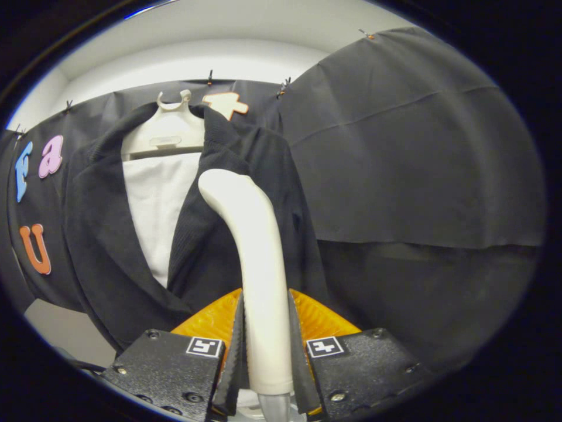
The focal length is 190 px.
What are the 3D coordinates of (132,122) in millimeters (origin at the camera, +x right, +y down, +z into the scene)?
(-234, -166, 195)

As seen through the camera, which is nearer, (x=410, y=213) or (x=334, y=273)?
(x=410, y=213)

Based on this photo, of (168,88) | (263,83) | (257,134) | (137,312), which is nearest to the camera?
(137,312)

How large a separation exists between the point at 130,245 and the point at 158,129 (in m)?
0.20

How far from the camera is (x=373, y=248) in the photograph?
45.2cm

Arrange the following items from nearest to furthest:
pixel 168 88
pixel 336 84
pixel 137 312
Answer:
pixel 137 312, pixel 336 84, pixel 168 88

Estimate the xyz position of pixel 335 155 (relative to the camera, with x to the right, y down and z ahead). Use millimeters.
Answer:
(167, -192, 532)

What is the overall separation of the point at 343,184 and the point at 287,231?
31.5 cm

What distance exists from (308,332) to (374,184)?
0.45m

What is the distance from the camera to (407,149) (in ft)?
1.12

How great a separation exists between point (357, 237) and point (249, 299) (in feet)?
1.43

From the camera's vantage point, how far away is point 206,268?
0.729 ft

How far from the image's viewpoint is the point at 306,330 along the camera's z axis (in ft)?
0.26

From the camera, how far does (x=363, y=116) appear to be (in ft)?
1.40

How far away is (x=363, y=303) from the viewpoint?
497mm

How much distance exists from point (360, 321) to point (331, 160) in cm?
64.6

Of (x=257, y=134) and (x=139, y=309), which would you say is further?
(x=257, y=134)

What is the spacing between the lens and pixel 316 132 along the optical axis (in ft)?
1.96

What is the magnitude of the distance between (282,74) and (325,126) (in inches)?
25.91

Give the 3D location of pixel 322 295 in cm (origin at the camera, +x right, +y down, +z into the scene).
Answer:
(7.6, 17.2, 29.8)

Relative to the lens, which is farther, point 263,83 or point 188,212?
point 263,83

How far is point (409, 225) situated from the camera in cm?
35.7

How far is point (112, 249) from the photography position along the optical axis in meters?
0.14
